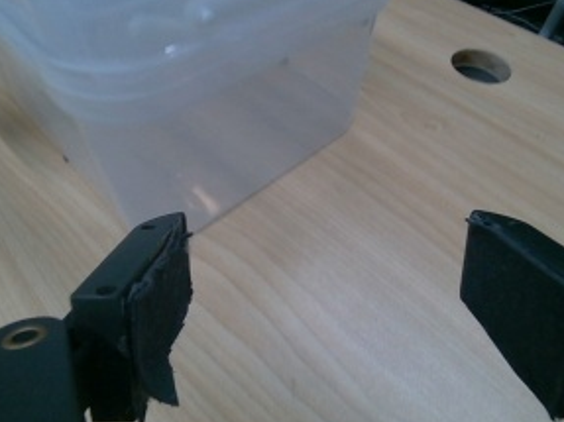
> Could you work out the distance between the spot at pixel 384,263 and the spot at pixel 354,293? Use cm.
2.6cm
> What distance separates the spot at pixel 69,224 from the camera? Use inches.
9.5in
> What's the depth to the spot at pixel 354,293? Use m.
0.222m
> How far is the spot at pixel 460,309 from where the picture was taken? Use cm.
21.9cm
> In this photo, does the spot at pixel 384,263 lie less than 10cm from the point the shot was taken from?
no
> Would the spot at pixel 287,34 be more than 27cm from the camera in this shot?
no
